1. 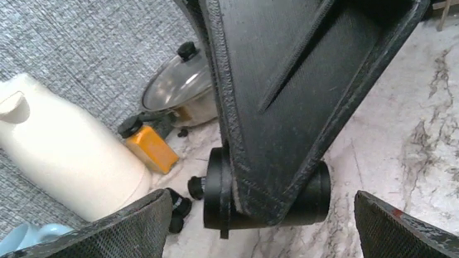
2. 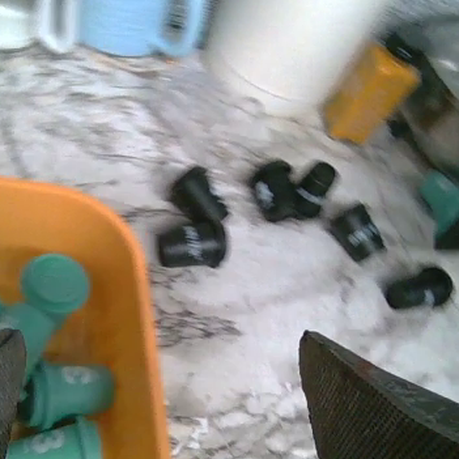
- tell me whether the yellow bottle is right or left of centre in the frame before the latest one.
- Left
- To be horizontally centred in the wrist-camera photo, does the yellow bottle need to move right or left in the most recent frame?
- Left
